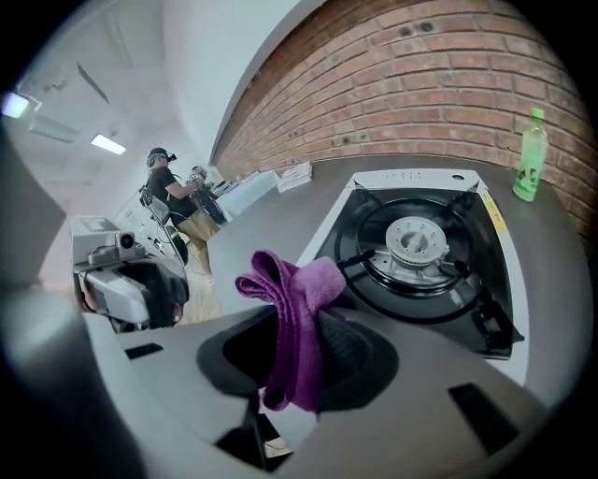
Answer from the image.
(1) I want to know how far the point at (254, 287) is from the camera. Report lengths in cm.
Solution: 10.4 centimetres.
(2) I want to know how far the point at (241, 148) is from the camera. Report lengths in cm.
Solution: 149.1 centimetres.
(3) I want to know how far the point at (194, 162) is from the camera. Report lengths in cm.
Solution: 296.0 centimetres.
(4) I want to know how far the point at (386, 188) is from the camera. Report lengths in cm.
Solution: 21.0 centimetres.
